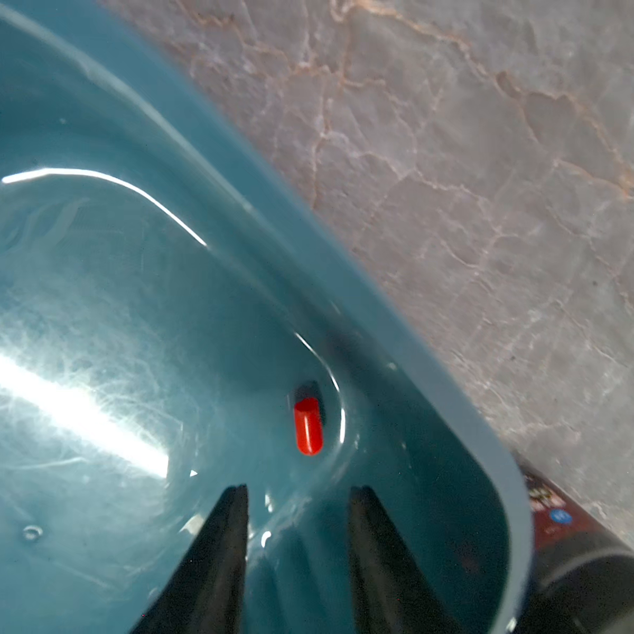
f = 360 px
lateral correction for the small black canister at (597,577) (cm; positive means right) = 9.7
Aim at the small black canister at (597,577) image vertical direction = down
